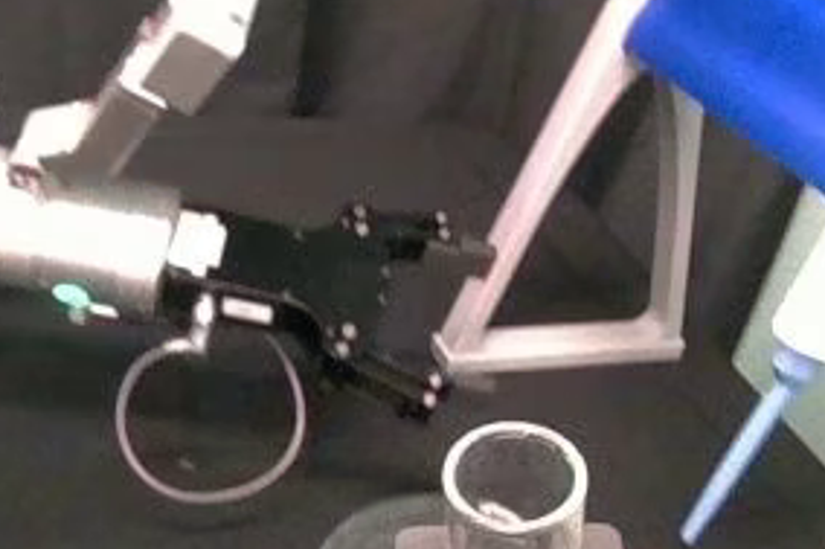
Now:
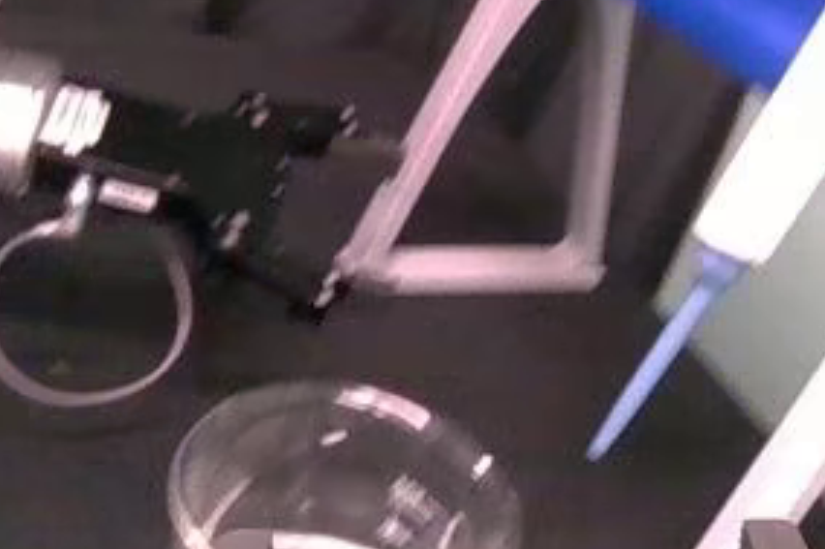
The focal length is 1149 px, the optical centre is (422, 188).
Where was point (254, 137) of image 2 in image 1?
[357, 249]
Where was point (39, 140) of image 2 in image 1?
[167, 264]
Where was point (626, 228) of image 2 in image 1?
[704, 284]
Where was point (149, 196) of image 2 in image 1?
[266, 310]
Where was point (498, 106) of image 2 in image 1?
[577, 168]
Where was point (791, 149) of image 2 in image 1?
out of view
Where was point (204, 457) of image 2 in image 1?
out of view
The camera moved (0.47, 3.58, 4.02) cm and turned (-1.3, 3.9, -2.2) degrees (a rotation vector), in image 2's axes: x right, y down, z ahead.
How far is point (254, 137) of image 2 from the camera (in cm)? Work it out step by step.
Same point in image 1: (357, 249)
Lens distortion: small
Without the rotation = (357, 249) rotated by (1.3, -3.9, 2.2) degrees = (276, 219)
Parallax in y = 219 − 137 = 82 px
Pixels from centre = 219 − 188 = 31 px
Depth = (focal length × move down − pixels from centre × move ahead) / parallax = (1149 × 3.58 − 31 × 4.02) / 82 = (4113.42 − 124.62) / 82 = 3988.8 / 82 = 48.6 cm
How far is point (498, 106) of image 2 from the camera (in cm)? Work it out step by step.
Same point in image 1: (577, 168)
Lens distortion: small
Without the rotation = (577, 168) rotated by (1.3, -3.9, 2.2) degrees = (499, 147)
Parallax in y = 147 − 106 = 41 px
Pixels from centre = 147 − 188 = -41 px
Depth = (focal length × move down − pixels from centre × move ahead) / parallax = (1149 × 3.58 − (-41) × 4.02) / 41 = (4113.42 − (-164.82)) / 41 = 4278.24 / 41 = 104.3 cm
